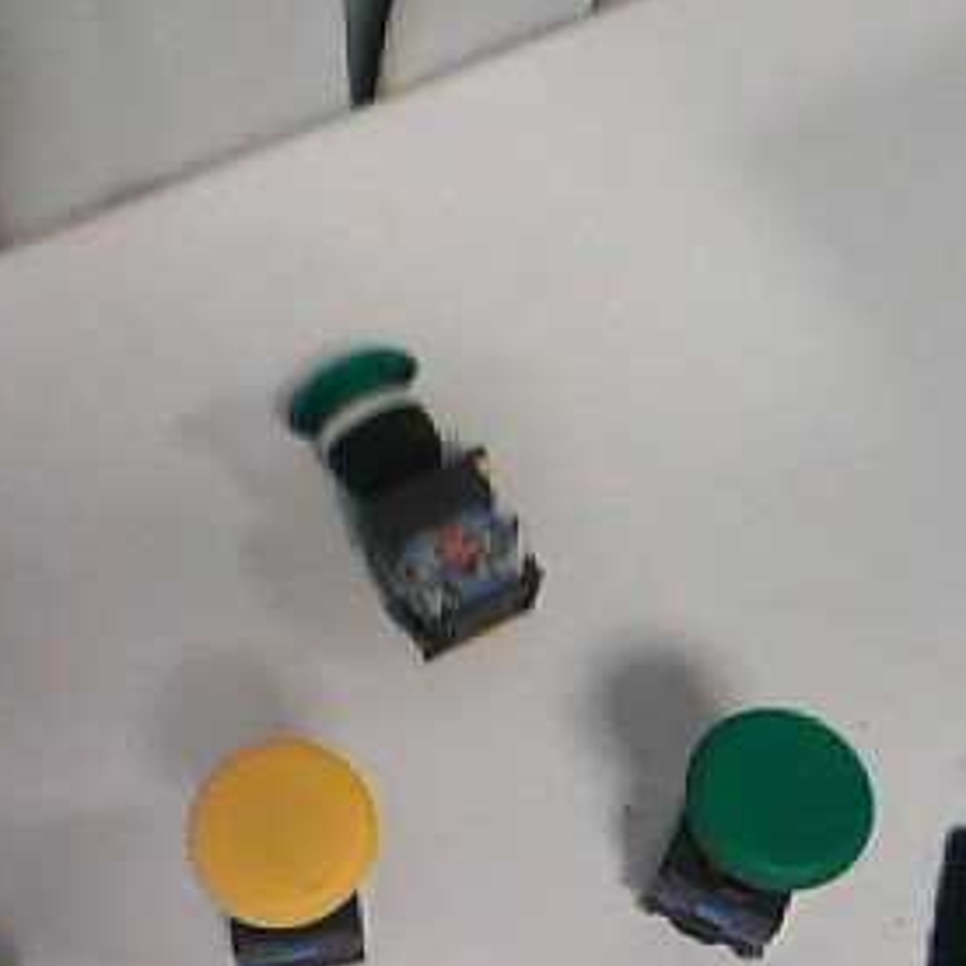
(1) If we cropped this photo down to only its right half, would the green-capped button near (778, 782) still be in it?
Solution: Yes.
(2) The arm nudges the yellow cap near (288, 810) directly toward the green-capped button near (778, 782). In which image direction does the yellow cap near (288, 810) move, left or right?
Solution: Right.
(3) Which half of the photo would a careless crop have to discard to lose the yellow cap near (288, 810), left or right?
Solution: Left.
